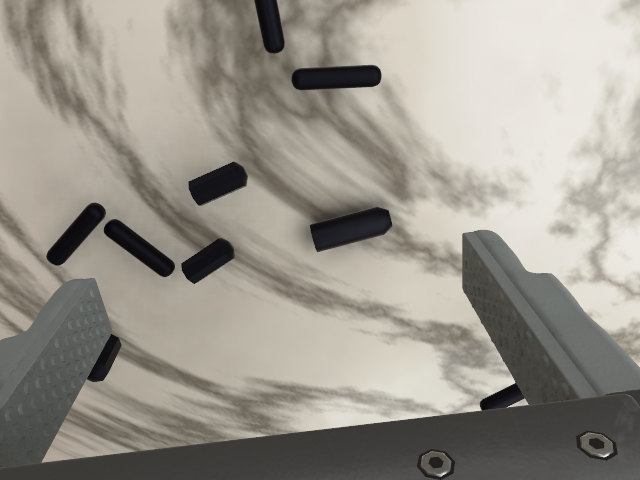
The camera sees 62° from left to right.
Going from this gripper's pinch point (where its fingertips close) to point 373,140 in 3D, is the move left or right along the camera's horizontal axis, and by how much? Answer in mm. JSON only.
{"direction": "right", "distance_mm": 32}

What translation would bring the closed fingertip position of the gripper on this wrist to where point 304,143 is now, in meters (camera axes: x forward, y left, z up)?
(0.041, -0.006, 0.051)

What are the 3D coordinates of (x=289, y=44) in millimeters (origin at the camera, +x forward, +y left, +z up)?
(190, 11, 70)

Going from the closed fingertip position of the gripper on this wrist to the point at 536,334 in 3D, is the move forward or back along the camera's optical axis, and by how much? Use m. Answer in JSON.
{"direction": "back", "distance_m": 0.053}

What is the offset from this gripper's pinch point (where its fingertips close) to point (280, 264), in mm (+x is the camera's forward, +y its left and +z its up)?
(63, 5, 3)

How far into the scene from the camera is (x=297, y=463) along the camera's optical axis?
0.232 ft

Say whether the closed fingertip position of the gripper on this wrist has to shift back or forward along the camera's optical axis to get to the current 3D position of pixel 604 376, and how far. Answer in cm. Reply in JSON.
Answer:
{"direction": "back", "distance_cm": 6.8}

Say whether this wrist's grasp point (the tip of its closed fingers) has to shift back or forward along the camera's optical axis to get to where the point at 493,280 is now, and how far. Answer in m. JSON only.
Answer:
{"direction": "back", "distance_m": 0.030}

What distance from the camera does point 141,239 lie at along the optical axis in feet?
0.646

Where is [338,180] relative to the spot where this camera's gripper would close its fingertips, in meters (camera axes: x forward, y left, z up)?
(0.048, -0.019, 0.037)

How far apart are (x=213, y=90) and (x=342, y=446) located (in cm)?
15.4

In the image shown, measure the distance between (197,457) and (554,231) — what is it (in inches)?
7.68

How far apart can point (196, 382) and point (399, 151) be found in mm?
143

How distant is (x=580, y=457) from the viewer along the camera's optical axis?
0.067 m

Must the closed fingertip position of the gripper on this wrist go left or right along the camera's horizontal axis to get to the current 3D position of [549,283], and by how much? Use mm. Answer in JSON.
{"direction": "right", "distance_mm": 66}

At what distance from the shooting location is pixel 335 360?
249 mm

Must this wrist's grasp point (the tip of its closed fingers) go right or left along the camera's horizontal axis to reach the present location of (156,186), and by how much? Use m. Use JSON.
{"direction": "left", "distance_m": 0.053}

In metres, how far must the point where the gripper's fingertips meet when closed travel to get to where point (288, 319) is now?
0.078

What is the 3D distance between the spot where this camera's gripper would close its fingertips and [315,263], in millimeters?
64

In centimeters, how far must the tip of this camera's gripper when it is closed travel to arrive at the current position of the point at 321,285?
6.9
